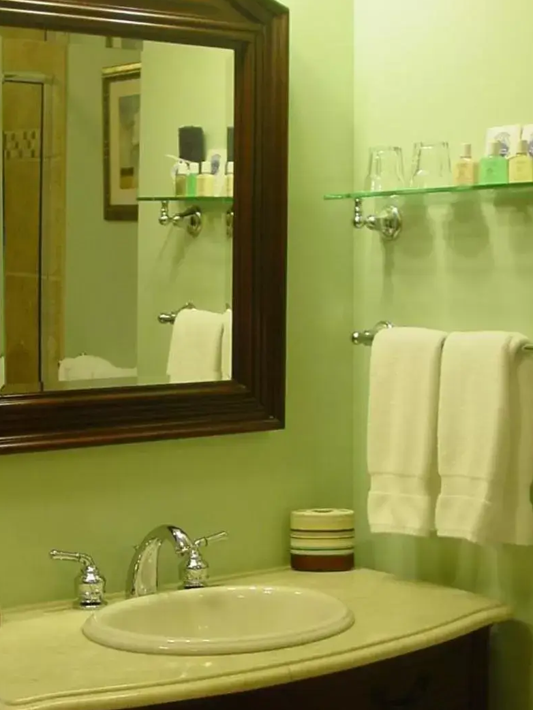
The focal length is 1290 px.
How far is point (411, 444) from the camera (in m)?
2.182
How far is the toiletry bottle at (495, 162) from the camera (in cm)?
206.1
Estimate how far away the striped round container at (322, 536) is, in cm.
235.2
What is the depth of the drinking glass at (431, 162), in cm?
223.4
